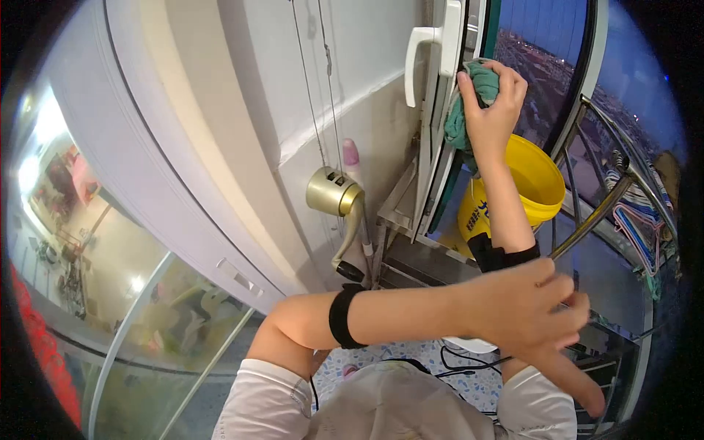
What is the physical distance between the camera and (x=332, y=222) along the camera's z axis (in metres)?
0.528

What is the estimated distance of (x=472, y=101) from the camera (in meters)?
0.218

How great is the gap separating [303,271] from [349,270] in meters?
0.134

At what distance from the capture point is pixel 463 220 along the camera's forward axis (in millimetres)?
589

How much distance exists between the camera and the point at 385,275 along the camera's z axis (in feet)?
3.964

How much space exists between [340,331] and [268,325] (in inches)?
3.51

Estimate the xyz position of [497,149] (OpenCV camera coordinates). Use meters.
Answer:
(0.176, -0.083, 0.221)

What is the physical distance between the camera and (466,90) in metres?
0.219

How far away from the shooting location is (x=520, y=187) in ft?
1.548

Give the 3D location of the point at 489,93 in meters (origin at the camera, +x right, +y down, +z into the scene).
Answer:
(0.157, -0.142, 0.191)

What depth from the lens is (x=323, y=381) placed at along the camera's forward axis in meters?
1.146

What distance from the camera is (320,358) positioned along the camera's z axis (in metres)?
1.229

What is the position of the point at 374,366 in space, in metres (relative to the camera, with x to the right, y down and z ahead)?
(0.059, 0.369, 0.478)

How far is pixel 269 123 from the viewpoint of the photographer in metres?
0.268
